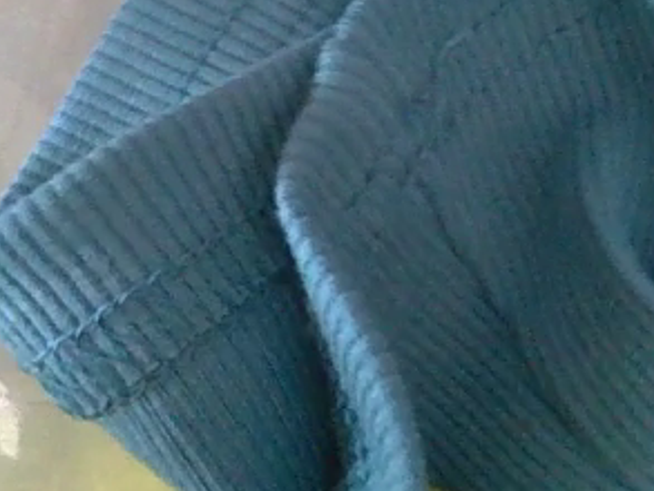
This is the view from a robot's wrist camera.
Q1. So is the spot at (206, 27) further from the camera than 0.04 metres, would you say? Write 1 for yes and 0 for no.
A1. 1

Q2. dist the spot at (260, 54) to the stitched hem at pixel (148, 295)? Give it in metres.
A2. Roughly 0.028 metres.

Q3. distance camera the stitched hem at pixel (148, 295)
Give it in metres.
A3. Roughly 0.073 metres.

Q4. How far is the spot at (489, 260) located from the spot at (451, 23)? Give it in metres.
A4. Roughly 0.024 metres.

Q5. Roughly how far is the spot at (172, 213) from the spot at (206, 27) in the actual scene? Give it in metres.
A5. Roughly 0.022 metres.

